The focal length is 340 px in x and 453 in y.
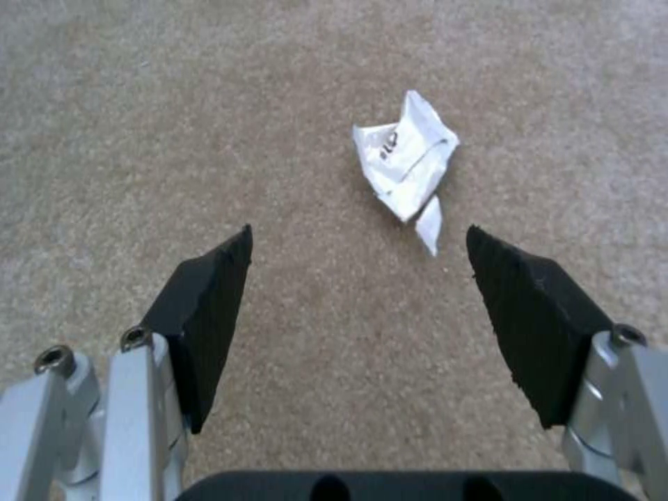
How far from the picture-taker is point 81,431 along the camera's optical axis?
0.078m

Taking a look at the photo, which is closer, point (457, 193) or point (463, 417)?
point (463, 417)

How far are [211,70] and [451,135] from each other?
225 millimetres

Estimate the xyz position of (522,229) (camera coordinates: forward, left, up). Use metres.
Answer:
(0.220, -0.124, 0.009)

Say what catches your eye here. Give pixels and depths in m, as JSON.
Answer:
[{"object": "paper", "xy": [408, 168], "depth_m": 0.226}]

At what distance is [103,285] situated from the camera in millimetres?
219

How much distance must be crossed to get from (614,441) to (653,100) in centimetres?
29.7

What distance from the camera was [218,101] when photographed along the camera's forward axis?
29.7cm

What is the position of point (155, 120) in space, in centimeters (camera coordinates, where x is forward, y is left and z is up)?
(28.9, 15.6, 8.3)

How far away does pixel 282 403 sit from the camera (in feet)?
0.594

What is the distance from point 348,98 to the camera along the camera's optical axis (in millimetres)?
290

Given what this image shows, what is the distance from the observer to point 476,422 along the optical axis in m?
0.171

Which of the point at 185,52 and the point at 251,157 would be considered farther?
the point at 185,52

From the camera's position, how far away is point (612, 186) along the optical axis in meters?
0.232

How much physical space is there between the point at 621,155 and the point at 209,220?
0.301 metres

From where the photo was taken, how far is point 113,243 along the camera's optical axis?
233 mm

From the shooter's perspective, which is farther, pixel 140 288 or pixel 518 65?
pixel 518 65

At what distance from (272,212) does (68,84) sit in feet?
0.822
